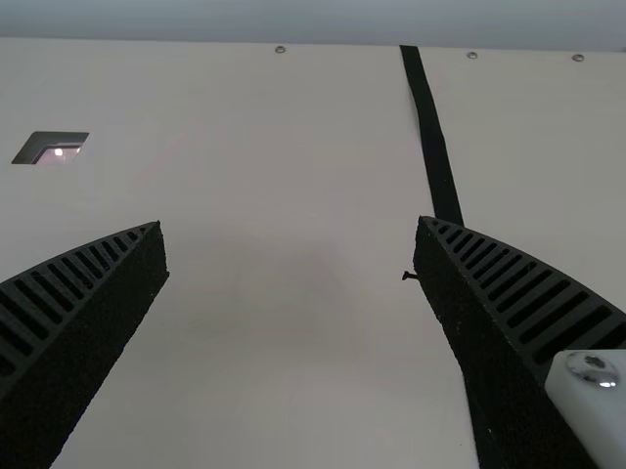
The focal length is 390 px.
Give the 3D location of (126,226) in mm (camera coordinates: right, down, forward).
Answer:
(-165, -7, 338)

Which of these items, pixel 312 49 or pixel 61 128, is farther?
pixel 312 49

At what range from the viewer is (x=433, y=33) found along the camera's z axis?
54.3 centimetres

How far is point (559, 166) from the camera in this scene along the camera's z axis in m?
0.382

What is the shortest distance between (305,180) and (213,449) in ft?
0.770

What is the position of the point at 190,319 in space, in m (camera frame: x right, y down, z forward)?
(-0.092, 0.064, 0.284)

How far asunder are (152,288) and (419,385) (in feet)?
0.675

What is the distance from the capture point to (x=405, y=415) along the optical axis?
0.807 feet

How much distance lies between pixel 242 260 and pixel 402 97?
27.8 cm

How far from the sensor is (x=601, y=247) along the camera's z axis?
12.72 inches

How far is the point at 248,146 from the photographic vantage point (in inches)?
15.66

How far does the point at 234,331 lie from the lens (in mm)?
279

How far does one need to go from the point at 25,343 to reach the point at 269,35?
0.572 m

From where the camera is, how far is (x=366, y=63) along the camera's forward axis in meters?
0.491

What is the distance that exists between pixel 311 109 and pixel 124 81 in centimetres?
23.9

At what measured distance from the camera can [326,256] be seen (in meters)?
0.318

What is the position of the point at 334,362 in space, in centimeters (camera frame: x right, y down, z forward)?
(1.4, 8.9, 26.6)

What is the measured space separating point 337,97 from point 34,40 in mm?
439

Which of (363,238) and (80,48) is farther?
(80,48)

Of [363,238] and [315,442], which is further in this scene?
[363,238]

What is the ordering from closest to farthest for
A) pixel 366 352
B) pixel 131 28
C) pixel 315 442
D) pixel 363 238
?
pixel 315 442 < pixel 366 352 < pixel 363 238 < pixel 131 28

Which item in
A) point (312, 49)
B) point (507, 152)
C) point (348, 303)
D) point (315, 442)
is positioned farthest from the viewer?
point (312, 49)

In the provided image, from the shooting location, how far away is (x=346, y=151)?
392 mm
